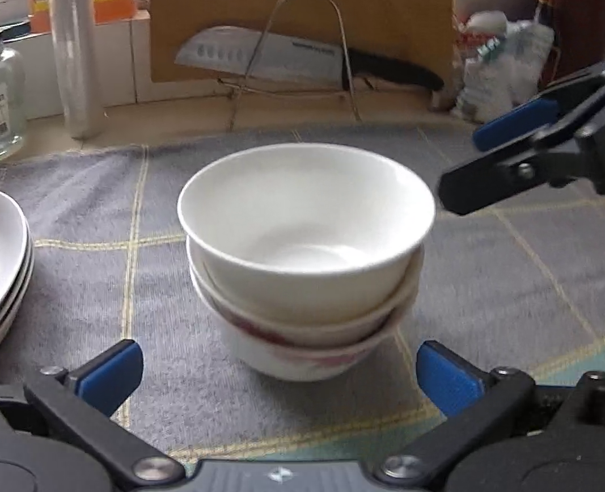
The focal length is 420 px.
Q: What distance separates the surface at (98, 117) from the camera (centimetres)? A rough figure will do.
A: 39 cm
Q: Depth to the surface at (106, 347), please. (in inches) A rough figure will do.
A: 8 in
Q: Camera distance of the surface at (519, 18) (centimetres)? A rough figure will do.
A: 53 cm
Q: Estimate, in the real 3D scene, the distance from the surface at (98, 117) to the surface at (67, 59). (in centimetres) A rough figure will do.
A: 8 cm
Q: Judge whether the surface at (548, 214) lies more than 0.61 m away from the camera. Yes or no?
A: no
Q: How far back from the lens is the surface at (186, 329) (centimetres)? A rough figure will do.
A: 22 cm
